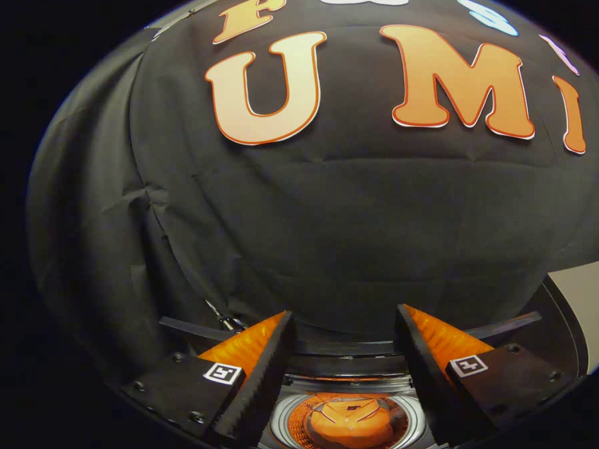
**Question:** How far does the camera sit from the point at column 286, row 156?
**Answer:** That's 19.1 inches.

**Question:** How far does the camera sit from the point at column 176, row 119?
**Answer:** That's 20.4 inches.

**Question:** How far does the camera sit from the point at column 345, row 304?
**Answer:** That's 23.9 inches.

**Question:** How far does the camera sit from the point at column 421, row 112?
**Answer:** That's 13.4 inches.

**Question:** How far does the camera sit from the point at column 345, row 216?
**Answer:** That's 19.4 inches.

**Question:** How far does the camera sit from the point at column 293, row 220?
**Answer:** That's 21.5 inches.

